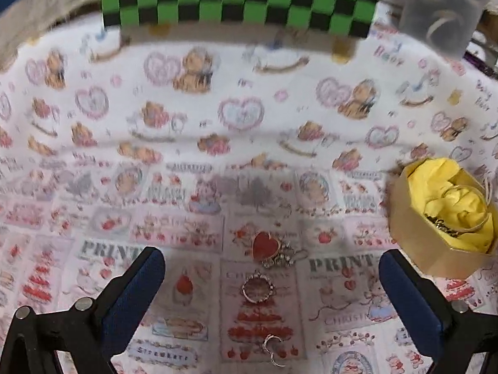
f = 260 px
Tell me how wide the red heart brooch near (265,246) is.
21 mm.

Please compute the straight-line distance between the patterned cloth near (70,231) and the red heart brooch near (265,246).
164 mm.

